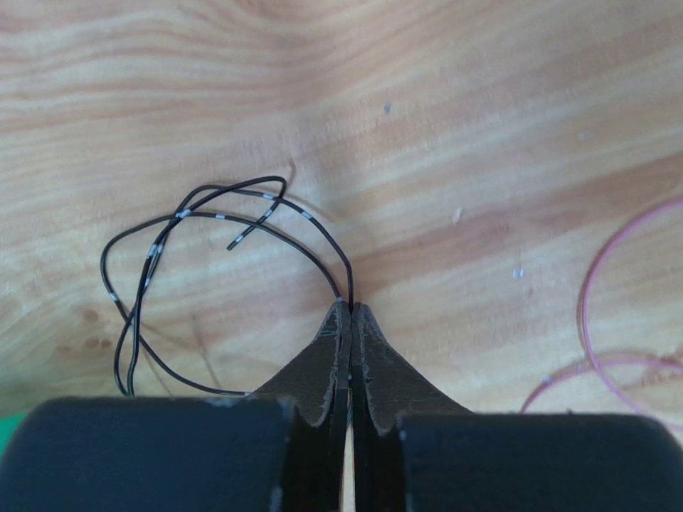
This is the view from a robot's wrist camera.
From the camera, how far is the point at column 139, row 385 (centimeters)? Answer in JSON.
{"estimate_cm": 16.9}
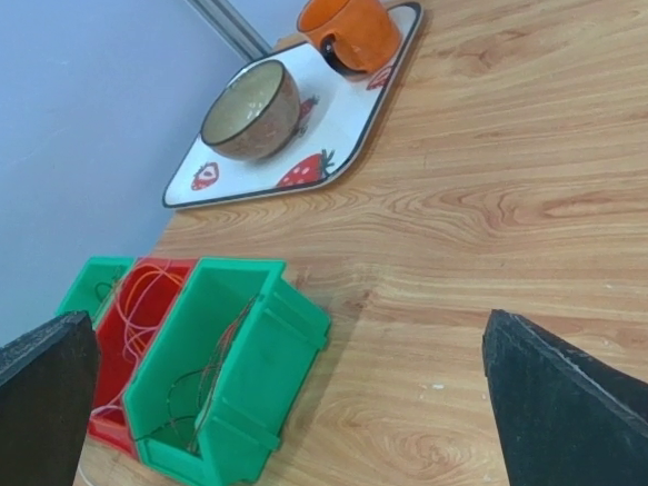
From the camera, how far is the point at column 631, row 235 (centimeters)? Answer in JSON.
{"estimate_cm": 46.5}
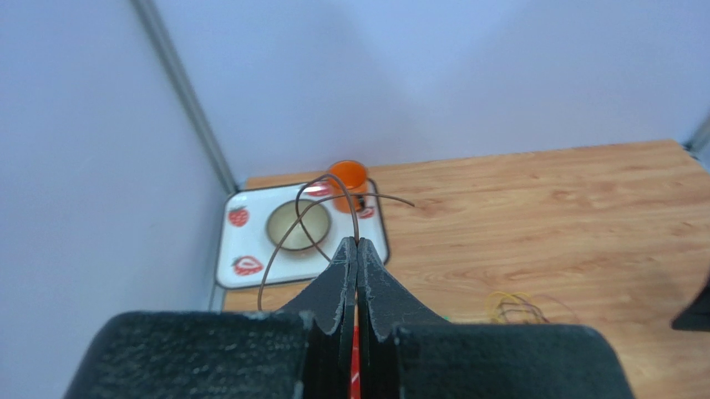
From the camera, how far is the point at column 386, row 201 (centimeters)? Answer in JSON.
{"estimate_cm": 83.5}
